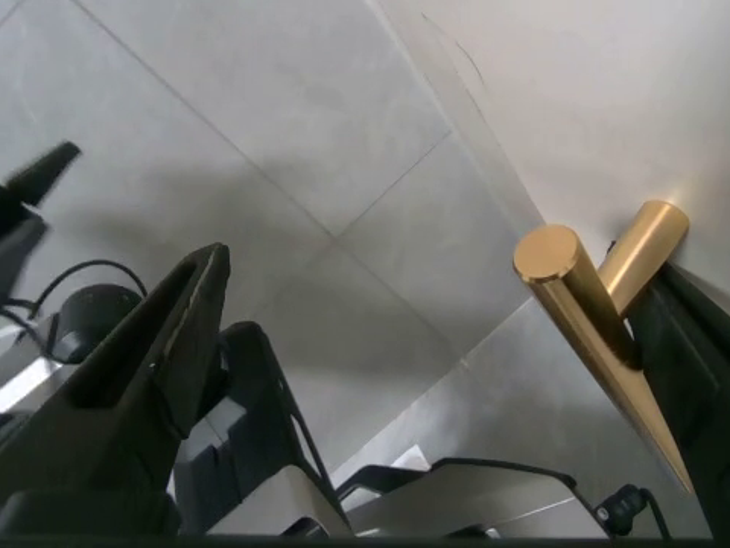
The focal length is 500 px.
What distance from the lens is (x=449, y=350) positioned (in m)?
0.88

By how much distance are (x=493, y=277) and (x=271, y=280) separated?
1.169 feet

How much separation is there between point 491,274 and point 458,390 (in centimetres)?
22.7

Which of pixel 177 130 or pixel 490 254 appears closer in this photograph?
pixel 177 130

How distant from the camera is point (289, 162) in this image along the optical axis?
593 mm

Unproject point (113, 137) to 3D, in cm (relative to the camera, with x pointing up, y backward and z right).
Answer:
(14.0, -52.3, -25.8)

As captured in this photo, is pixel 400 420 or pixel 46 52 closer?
pixel 46 52

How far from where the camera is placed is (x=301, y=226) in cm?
65.2

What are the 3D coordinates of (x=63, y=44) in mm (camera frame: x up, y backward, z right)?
(209, -463, -274)

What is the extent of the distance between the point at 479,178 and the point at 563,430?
0.39 m

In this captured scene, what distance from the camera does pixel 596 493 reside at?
0.67 meters

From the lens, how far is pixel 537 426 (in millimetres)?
765

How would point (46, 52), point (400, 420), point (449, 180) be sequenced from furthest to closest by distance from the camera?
1. point (400, 420)
2. point (449, 180)
3. point (46, 52)

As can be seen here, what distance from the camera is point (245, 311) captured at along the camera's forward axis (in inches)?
27.97

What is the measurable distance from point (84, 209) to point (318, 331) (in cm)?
35.0

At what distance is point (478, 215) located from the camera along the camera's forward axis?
2.384 ft

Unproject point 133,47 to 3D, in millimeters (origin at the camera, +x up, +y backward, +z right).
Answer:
(213, -478, -218)

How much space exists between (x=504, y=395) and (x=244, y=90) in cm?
61.1

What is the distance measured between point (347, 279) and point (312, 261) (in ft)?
0.21

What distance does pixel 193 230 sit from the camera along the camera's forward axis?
2.019ft

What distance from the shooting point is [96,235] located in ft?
1.92

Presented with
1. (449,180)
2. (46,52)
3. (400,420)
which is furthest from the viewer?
(400,420)

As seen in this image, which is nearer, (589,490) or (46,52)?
(46,52)
